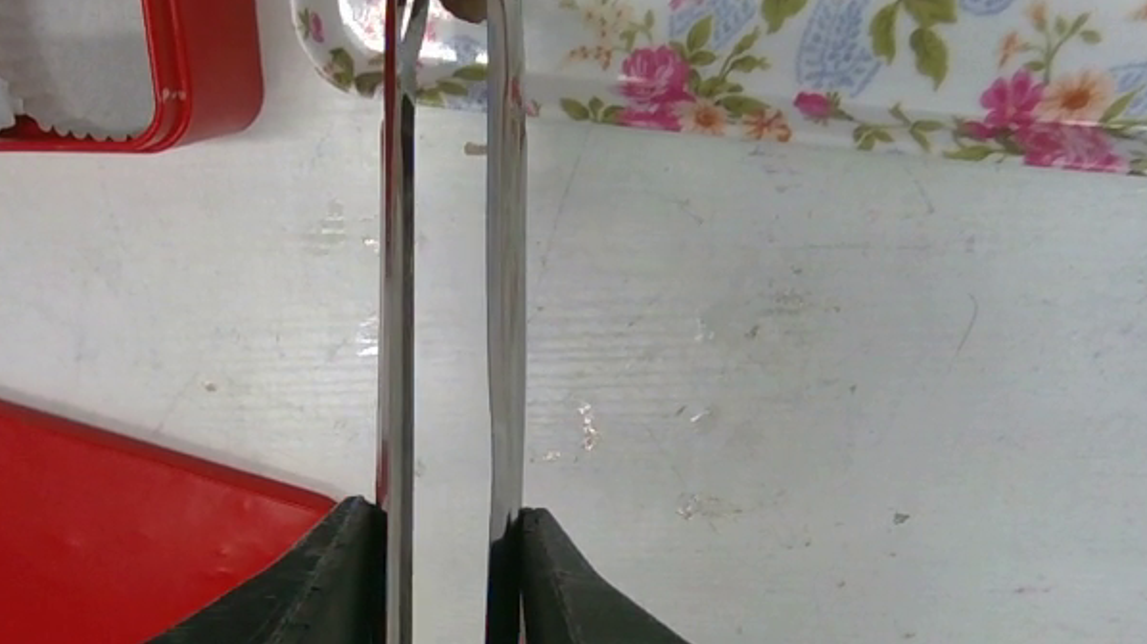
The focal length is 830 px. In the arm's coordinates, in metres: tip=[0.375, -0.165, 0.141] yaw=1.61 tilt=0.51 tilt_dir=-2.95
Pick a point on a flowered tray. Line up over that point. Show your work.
Flowered tray: pixel (1042, 62)
Where the gripper would land: (499, 329)
Offset right in the image ≈ 0.145 m
Offset up in the image ≈ 0.081 m
Image right, in the arm's axes = (cos(yaw), sin(yaw)) = (cos(1.61), sin(1.61)) = (-0.039, 0.999)
Image up, in the arm's axes = (-sin(yaw), cos(yaw)) = (-0.999, -0.039)
Move = offset right × image right + offset up × image up = 0.145 × (-0.039, 0.999) + 0.081 × (-0.999, -0.039) = (-0.087, 0.142) m
New position = tip + move = (0.375, -0.165) + (-0.087, 0.142) = (0.288, -0.023) m
Distance to move = √((-0.087)² + 0.142²) = 0.167 m
Lined up before moving (within 0.02 m)? 0.167 ≥ 0.02, so no
